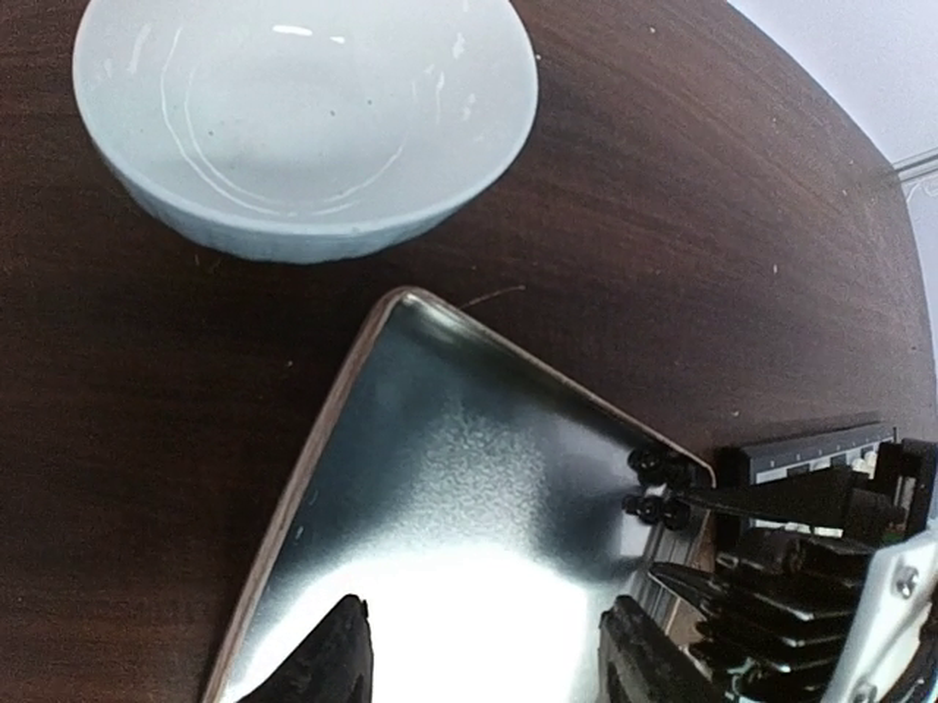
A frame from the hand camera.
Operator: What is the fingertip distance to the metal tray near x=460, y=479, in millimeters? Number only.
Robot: 74
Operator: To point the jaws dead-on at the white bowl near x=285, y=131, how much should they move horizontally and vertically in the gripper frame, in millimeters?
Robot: left by 68, then up by 99
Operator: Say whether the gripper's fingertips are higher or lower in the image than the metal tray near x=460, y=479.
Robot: lower
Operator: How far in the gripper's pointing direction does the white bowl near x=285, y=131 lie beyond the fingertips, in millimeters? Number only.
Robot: 99
